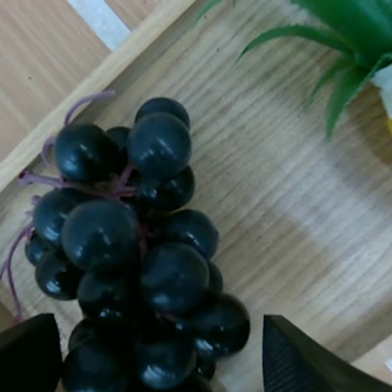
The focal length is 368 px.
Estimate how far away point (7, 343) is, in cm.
8.8
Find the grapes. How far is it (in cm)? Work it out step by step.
Pixel: (143, 284)
Edges: (140, 282), (211, 273)
Apparent size = sqrt((211 - 140)^2 + (282 - 273)^2) = 72 px
True size: about 2.1 cm
Depth = focal length * true size / apparent size = 368 * 2.1 / 72 = 10.7 cm
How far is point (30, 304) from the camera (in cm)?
17.2
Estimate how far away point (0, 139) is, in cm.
17.2
